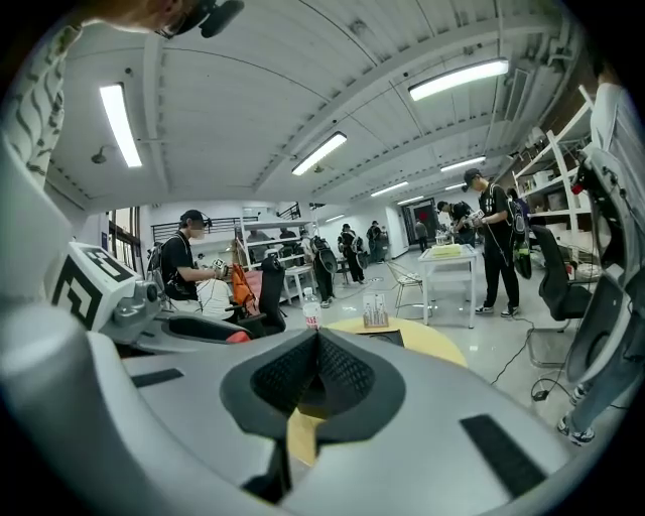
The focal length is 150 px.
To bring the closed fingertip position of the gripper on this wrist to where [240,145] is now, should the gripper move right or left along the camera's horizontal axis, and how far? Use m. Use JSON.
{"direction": "left", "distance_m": 1.264}

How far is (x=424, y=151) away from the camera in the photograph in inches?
108.36

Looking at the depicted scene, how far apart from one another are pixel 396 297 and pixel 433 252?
1.17 meters

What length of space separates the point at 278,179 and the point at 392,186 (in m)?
3.33

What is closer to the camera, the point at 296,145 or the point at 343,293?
the point at 296,145

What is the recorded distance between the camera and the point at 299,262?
3.64 m

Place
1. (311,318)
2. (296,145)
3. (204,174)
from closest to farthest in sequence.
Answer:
1. (311,318)
2. (296,145)
3. (204,174)

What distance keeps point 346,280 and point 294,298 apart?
1.39 meters

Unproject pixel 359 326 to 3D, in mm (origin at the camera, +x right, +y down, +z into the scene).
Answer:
(159, 301, 605)

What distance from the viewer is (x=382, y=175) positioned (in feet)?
13.17

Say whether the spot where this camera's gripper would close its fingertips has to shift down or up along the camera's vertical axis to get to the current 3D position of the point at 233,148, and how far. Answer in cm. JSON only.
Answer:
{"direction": "up", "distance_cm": 174.6}

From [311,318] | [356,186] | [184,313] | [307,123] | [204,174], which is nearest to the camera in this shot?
[184,313]

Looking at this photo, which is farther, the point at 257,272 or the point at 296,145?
the point at 257,272

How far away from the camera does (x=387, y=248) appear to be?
464.9 cm

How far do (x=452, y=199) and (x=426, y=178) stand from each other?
3.686 feet

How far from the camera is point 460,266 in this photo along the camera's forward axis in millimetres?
1391

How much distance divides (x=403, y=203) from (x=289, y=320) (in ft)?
16.62

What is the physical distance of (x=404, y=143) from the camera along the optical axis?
8.163 feet

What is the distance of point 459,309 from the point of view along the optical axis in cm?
147.1

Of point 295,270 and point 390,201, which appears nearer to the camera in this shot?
point 295,270

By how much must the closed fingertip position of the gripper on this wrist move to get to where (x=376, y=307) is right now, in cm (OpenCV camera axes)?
(22.9, 16.2, 47.7)

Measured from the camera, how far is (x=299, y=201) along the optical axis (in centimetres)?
425.7

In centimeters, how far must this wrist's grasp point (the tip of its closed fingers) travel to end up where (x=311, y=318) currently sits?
45.0

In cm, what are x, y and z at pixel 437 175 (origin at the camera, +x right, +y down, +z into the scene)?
(371.7, -255.2, 386.7)

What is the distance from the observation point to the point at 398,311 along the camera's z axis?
1.96 m

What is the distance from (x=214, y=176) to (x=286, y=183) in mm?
1684

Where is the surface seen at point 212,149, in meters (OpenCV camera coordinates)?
(-1.691, -1.630, 1.764)
